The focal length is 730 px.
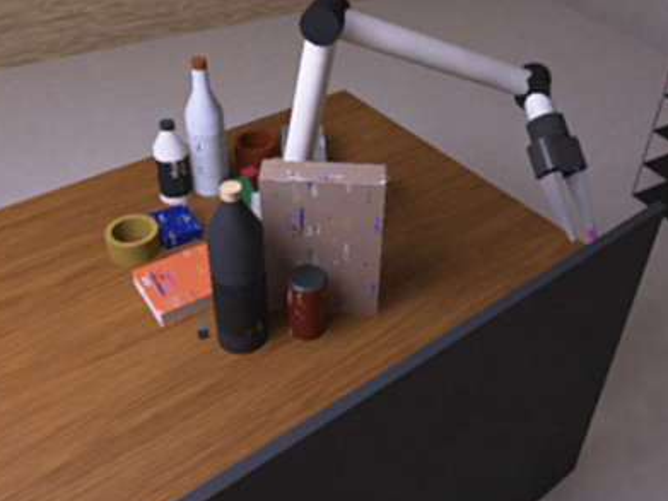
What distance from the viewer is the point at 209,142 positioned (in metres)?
1.489

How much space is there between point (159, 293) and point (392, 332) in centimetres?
41.2

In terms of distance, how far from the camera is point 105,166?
2.773m

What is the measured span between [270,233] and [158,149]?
407mm

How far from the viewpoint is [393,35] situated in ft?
3.771

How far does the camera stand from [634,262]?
1.335 meters

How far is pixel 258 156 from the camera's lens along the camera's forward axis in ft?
5.347

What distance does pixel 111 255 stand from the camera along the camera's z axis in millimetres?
1405

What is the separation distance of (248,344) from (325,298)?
0.482 ft

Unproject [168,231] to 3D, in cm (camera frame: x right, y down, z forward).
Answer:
(-32.1, -3.7, 143.6)

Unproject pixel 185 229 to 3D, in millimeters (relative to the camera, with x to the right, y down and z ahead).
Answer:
(-289, -41, 1441)

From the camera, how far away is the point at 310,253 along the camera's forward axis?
1228mm

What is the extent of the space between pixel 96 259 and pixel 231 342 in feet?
1.206

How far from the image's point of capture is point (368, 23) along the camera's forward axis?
1126mm

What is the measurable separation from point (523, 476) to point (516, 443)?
177mm

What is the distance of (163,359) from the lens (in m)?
1.233

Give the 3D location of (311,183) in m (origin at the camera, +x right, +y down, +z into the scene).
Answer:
(-0.035, -0.103, 1.134)

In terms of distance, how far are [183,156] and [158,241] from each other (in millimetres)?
190
